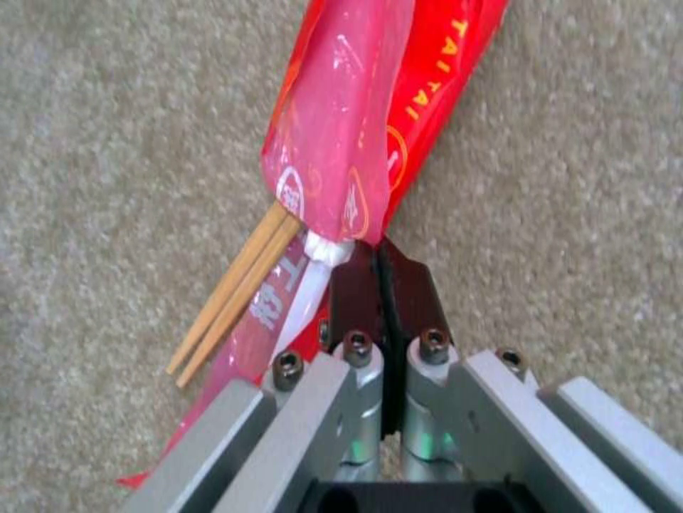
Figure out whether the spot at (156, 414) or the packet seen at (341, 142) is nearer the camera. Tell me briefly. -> Going with the packet seen at (341, 142).
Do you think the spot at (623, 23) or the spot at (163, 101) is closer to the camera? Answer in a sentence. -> The nearer one is the spot at (623, 23).
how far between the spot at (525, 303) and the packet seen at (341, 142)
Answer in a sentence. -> I get 7.8cm.
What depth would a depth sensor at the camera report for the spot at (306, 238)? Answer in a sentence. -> Its depth is about 13.9cm.
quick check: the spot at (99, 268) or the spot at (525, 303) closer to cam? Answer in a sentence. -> It's the spot at (525, 303).
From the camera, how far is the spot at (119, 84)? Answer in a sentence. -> I'd say 19.8cm.
